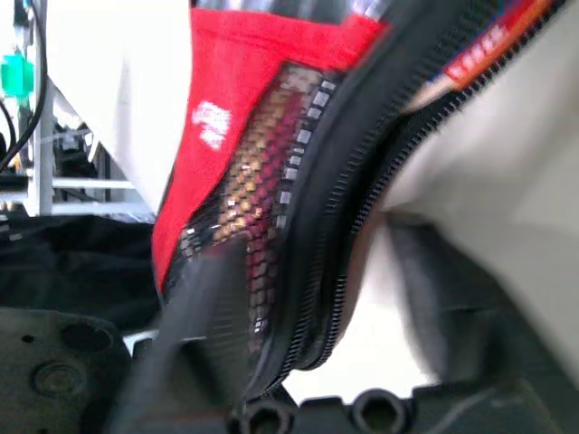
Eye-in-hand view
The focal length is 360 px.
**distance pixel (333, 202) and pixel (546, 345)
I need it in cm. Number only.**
5.3

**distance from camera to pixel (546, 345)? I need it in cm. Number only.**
6.3

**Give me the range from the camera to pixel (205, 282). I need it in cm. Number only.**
7.9

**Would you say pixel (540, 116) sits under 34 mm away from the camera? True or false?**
False

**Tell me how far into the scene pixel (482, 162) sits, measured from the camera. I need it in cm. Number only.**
9.2

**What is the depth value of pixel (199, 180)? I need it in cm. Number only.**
12.4

